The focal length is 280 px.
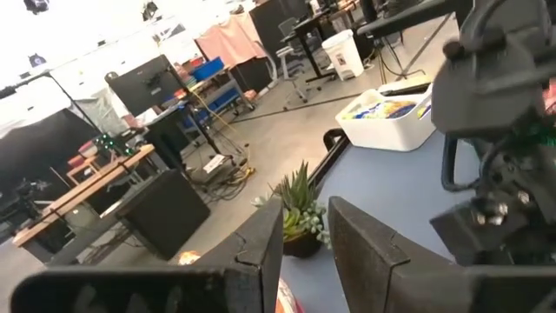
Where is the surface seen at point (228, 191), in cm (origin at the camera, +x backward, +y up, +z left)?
(-294.0, -33.9, 53.8)

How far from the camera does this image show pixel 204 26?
531.2 centimetres

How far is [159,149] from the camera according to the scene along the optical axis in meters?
3.302

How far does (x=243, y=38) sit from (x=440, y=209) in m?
5.631

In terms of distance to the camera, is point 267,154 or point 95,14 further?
point 95,14

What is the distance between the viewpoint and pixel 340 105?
3.398 m

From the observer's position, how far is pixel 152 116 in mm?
3143

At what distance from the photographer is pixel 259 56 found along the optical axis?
535.4 cm

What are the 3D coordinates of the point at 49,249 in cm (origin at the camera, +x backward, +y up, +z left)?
(-225.6, -73.5, 186.8)

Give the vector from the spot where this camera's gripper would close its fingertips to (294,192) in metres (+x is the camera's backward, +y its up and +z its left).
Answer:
(-0.342, -0.034, -0.013)

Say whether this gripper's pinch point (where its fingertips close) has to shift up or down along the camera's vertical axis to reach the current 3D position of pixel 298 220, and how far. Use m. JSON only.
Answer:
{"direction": "down", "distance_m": 0.075}

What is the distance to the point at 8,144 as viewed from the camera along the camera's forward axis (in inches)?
91.62

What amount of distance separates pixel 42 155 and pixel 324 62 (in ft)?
12.972

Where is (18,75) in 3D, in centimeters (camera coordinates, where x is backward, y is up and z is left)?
(-369.6, 111.2, 347.1)

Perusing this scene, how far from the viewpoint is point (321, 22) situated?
4.345 m

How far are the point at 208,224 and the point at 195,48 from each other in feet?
12.905

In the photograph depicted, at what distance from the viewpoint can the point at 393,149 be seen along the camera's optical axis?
58.1cm

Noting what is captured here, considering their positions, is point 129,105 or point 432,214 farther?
point 129,105

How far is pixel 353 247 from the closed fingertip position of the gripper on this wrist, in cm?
3.3

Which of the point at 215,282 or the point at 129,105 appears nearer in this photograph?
the point at 215,282

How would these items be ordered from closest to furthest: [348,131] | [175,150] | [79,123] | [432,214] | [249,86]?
[432,214] < [348,131] < [79,123] < [175,150] < [249,86]

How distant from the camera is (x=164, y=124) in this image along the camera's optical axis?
3.165m

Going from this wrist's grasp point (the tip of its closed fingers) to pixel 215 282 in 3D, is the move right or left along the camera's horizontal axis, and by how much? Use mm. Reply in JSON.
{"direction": "left", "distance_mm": 18}

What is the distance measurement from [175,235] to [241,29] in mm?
4265

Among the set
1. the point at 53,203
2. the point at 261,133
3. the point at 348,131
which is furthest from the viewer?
the point at 261,133

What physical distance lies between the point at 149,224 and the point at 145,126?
122.4 centimetres

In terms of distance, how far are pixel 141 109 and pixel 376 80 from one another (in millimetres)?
2795
